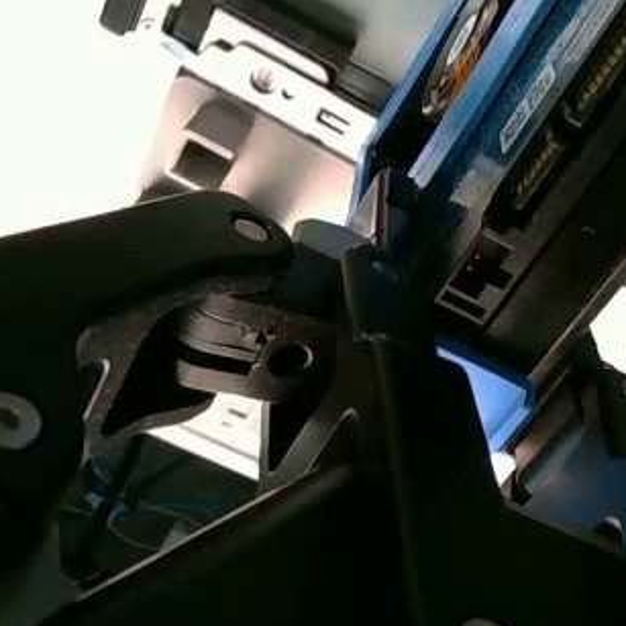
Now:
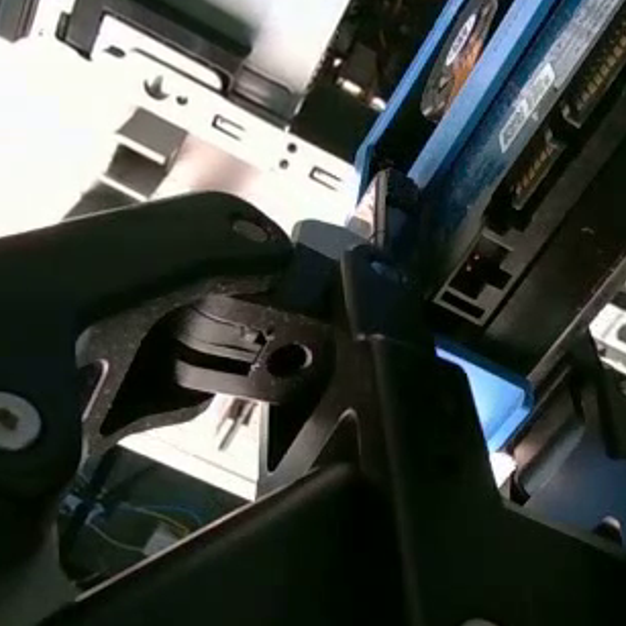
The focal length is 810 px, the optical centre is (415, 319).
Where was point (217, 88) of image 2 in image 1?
[323, 82]
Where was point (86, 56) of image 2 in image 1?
[194, 49]
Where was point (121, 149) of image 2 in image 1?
[189, 145]
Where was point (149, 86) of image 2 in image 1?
[256, 80]
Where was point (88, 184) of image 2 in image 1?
[152, 179]
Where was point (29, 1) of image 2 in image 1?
out of view
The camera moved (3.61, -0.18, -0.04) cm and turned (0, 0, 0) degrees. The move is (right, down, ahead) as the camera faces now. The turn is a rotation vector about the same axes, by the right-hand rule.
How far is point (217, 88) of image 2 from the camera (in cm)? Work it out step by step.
In image 1: (323, 82)
Lens distortion: small
Without the rotation = (323, 82) rotated by (0, 0, 0) degrees = (323, 82)
Shift in x = 323 - 217 = 106 px
Pixels from centre = 323 - 415 = -92 px
Depth = (focal length × move right - pixels from centre × move ahead) / shift = (810 × 3.61 - (-92) × (-0.04)) / 106 = (2924.1 - 3.68) / 106 = 2920.42 / 106 = 27.6 cm
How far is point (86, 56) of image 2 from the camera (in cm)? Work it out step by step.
In image 1: (194, 49)
Lens distortion: small
Without the rotation = (194, 49) rotated by (0, 0, 0) degrees = (194, 49)
Shift in x = 194 - 86 = 108 px
Pixels from centre = 194 - 415 = -221 px
Depth = (focal length × move right - pixels from centre × move ahead) / shift = (810 × 3.61 - (-221) × (-0.04)) / 108 = (2924.1 - 8.84) / 108 = 2915.26 / 108 = 27.0 cm
